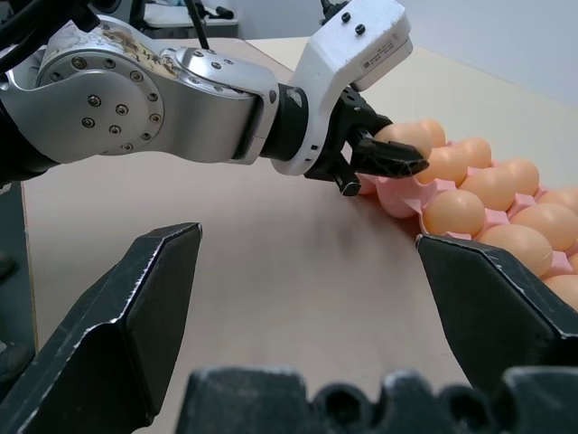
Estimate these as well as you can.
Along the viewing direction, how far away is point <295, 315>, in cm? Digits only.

22.9

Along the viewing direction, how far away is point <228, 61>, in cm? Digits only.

20.1

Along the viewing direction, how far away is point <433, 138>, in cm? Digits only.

34.9

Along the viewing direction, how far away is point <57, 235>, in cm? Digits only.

26.3

